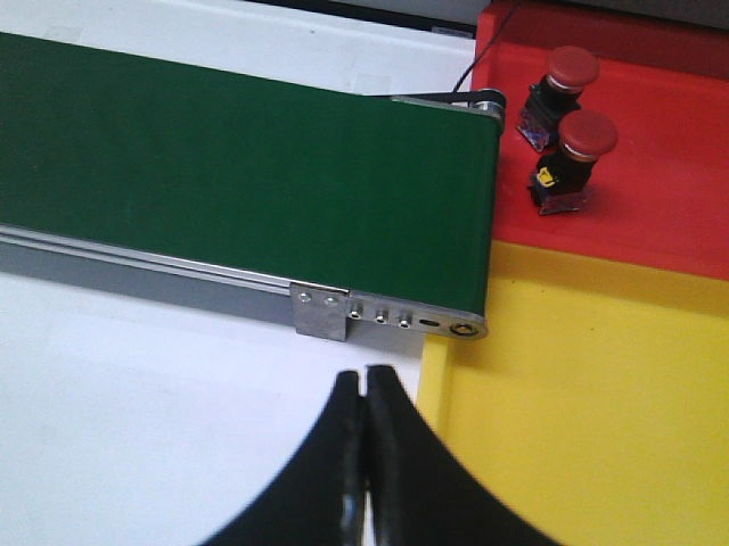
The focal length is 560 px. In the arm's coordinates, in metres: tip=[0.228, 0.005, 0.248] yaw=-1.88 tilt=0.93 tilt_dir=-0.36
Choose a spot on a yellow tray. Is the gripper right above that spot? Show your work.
Yellow tray: at (594, 398)
Spot straight below the gripper: (350, 545)
Offset right in the image ≈ 0.155 m
Offset up in the image ≈ 0.083 m
Image right, in the arm's axes = (cos(yaw), sin(yaw)) = (cos(-1.88), sin(-1.88)) = (-0.304, -0.953)
Image up, in the arm's axes = (-sin(yaw), cos(yaw)) = (0.953, -0.304)
Move = offset right × image right + offset up × image up = 0.155 × (-0.304, -0.953) + 0.083 × (0.953, -0.304) = (0.032, -0.173) m
Target = tip + move = (0.228, 0.005) + (0.032, -0.173) = (0.260, -0.168) m
Distance to move = √(0.032² + (-0.173)²) = 0.176 m
Lined up (within 0.02 m)? 0.176 ≥ 0.02, so no
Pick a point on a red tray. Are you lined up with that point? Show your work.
Red tray: at (662, 193)
Spot straight below the gripper: (350, 545)
Offset right in the image ≈ 0.246 m
Offset up in the image ≈ 0.246 m
Image right, in the arm's axes = (cos(yaw), sin(yaw)) = (cos(-1.88), sin(-1.88)) = (-0.304, -0.953)
Image up, in the arm's axes = (-sin(yaw), cos(yaw)) = (0.953, -0.304)
Move = offset right × image right + offset up × image up = 0.246 × (-0.304, -0.953) + 0.246 × (0.953, -0.304) = (0.160, -0.309) m
Target = tip + move = (0.228, 0.005) + (0.160, -0.309) = (0.388, -0.304) m
Distance to move = √(0.160² + (-0.309)²) = 0.348 m
Lined up (within 0.02 m)? 0.348 ≥ 0.02, so no
